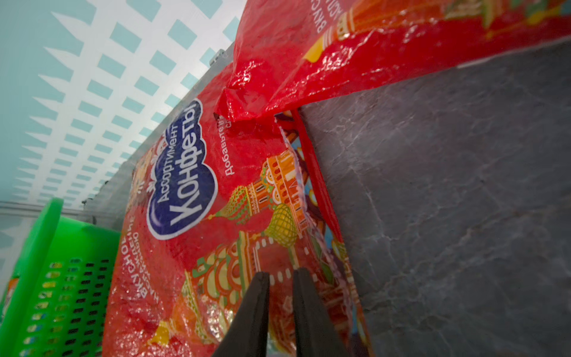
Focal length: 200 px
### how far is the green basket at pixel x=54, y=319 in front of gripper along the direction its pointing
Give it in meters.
0.037

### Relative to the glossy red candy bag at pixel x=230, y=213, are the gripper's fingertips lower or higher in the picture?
lower

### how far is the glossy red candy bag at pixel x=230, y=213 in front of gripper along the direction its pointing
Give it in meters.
0.040

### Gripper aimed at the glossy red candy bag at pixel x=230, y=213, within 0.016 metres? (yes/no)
no

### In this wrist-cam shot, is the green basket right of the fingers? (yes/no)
no

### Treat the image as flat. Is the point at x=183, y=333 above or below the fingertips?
below

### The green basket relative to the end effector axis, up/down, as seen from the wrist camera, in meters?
0.093 down

